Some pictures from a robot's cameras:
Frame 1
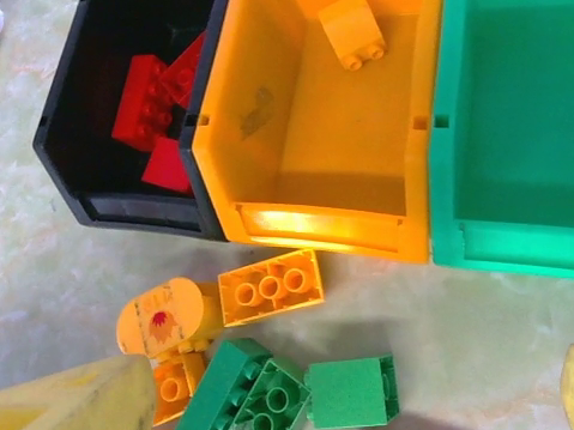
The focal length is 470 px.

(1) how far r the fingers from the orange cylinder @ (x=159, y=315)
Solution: 222 mm.
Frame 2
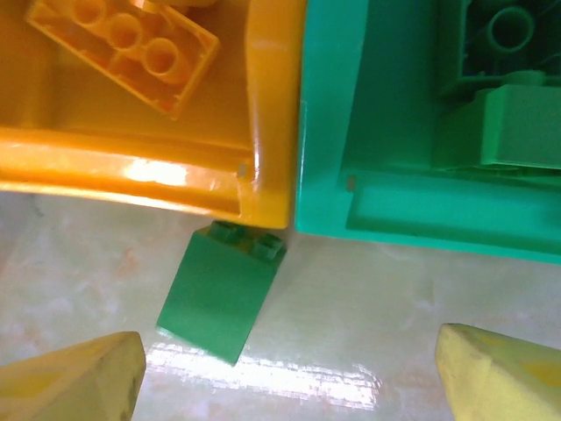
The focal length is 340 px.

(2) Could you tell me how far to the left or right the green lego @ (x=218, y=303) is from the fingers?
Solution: 24 mm to the left.
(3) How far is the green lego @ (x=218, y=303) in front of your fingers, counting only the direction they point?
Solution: 24 mm.
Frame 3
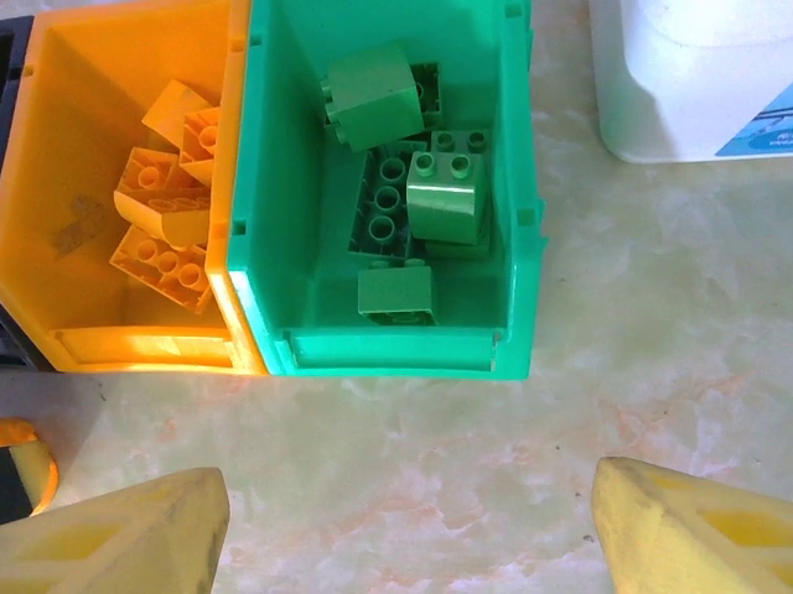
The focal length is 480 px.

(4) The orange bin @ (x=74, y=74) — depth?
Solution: 255 mm.
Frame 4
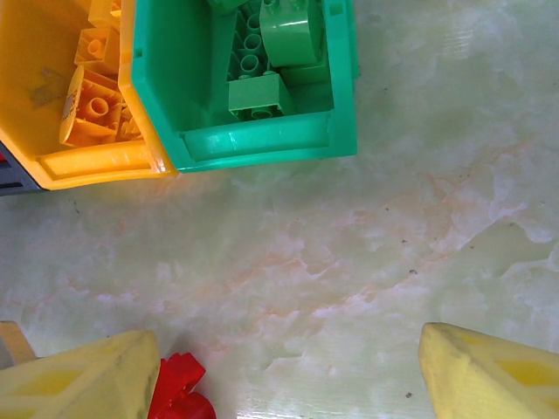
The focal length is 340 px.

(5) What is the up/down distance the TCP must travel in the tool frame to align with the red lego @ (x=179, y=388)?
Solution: 119 mm down.
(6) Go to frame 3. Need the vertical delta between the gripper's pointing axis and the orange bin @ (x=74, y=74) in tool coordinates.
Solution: 74 mm up.
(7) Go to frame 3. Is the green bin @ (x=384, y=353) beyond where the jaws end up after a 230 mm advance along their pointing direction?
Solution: No.
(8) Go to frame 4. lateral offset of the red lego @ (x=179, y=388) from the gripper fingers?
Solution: 66 mm to the left.
